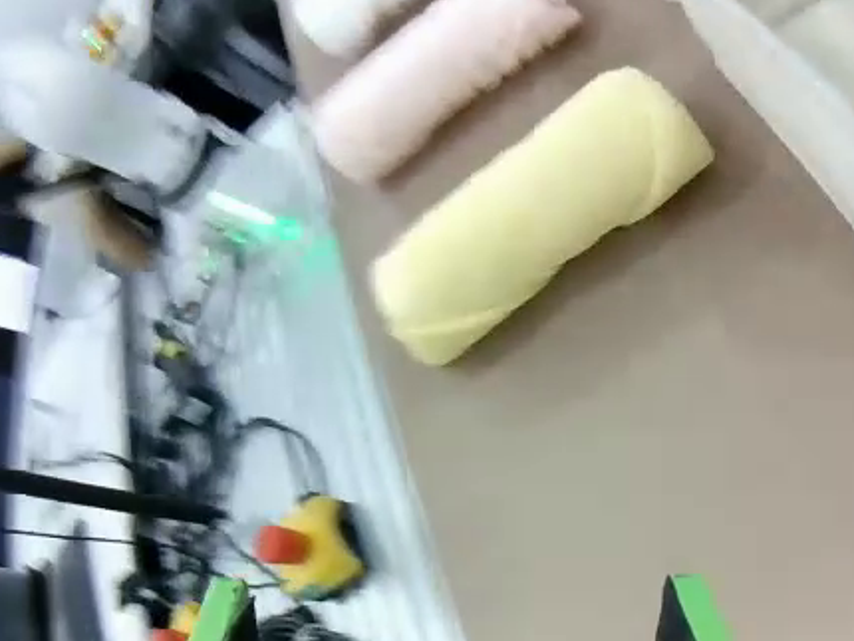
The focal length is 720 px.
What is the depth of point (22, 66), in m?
0.591
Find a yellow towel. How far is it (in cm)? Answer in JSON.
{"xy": [541, 211], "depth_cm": 37.9}
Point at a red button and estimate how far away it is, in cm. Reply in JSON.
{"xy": [302, 542], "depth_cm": 65.0}
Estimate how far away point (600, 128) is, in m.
0.356
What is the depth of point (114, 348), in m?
1.040
